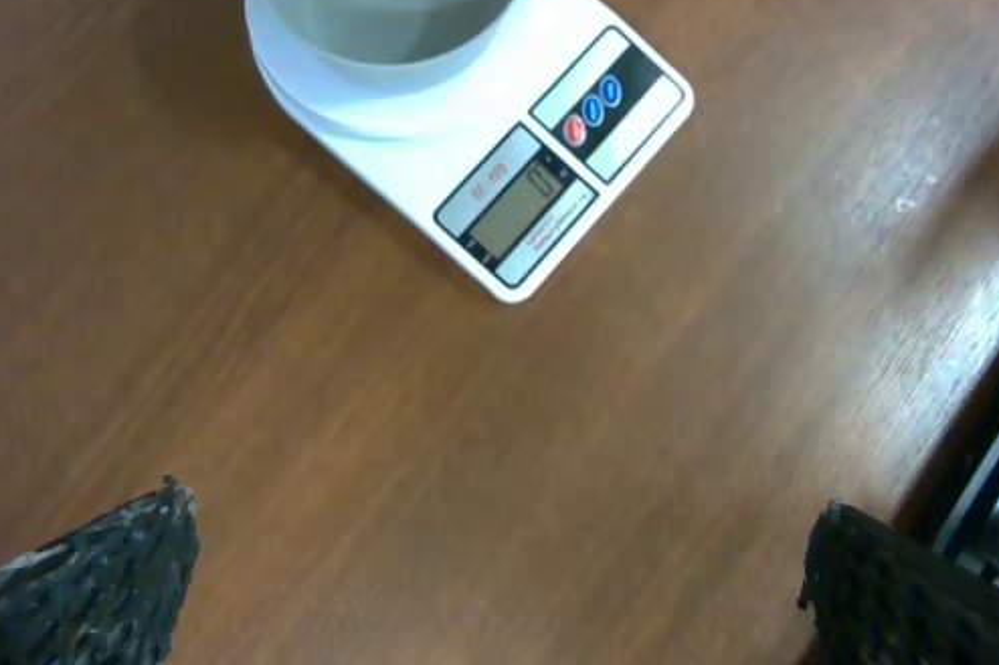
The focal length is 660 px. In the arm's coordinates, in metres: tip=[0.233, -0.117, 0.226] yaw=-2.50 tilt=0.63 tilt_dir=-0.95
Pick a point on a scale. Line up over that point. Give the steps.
Scale: at (472, 110)
Going straight down, the gripper lands at: (502, 453)
Error right in the image ≈ -0.016 m
Error up in the image ≈ 0.167 m
Image right, in the arm's axes = (cos(yaw), sin(yaw)) = (cos(-2.50), sin(-2.50)) = (-0.801, -0.598)
Image up, in the arm's axes = (-sin(yaw), cos(yaw)) = (0.598, -0.801)
Move = error right × image right + error up × image up = -0.016 × (-0.801, -0.598) + 0.167 × (0.598, -0.801) = (0.113, -0.124) m
New position = tip + move = (0.233, -0.117) + (0.113, -0.124) = (0.346, -0.241) m
Length of the move = √(0.113² + (-0.124)²) = 0.168 m
Lined up already (within 0.02 m)? 0.168 ≥ 0.02, so no
